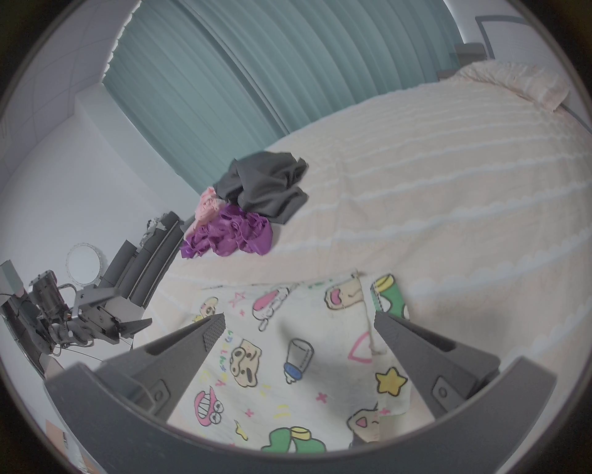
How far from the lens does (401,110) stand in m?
0.388

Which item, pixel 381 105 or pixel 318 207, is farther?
pixel 381 105

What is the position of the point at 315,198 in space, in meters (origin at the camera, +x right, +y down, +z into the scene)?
(0.038, -0.076, 0.301)

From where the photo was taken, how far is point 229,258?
33.3 cm

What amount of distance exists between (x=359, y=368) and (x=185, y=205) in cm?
249.5

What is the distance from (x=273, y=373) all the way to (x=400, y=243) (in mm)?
175

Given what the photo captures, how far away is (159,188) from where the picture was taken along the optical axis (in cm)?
163.1

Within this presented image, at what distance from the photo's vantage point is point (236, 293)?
18.1cm

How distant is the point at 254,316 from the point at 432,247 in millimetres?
191

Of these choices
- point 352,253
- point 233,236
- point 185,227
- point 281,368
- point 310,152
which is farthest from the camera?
point 310,152

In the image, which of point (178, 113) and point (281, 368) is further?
point (178, 113)

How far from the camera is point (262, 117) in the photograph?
3.837 feet

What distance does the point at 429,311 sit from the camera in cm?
10.2

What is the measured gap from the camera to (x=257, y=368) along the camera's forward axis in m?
0.111

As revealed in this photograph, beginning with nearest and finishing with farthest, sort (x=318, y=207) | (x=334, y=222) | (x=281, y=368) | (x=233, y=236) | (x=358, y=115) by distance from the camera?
(x=281, y=368) → (x=334, y=222) → (x=318, y=207) → (x=233, y=236) → (x=358, y=115)

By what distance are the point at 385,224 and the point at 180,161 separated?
7.904 feet

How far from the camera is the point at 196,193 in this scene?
2.076 meters

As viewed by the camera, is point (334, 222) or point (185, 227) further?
point (185, 227)

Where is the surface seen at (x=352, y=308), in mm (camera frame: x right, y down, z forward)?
(39, 49, 101)

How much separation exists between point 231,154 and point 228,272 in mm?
1651

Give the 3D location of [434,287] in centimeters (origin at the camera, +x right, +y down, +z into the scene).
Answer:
(12.4, 4.4, 11.0)

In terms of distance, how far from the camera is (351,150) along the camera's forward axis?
1.190ft

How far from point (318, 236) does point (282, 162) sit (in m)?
0.227
